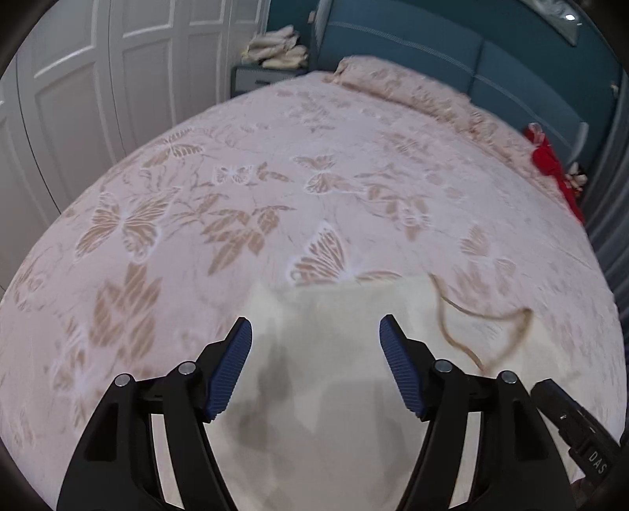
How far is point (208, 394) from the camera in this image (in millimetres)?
61

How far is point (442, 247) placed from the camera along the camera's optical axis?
319 mm

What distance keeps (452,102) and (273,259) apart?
1.12m

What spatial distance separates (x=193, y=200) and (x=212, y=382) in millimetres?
277

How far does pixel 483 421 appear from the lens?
5.2cm

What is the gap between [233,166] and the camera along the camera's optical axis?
346mm

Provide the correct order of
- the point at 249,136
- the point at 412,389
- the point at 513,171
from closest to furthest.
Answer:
the point at 412,389
the point at 249,136
the point at 513,171

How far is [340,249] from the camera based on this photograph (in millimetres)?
281

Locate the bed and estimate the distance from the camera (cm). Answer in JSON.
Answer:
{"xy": [274, 196], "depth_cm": 31.8}

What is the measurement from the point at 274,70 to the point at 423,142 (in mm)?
1070

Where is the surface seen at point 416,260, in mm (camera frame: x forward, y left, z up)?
(293, -132, -7)

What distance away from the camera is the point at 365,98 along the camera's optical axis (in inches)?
31.54

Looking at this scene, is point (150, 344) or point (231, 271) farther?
point (231, 271)

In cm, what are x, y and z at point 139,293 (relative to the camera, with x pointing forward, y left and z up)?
(19.5, 17.5, -3.8)

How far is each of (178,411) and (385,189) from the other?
0.40 m

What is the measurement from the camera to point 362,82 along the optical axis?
82.9 centimetres

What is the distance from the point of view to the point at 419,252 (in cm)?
30.3

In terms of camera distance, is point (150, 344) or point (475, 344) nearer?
point (150, 344)
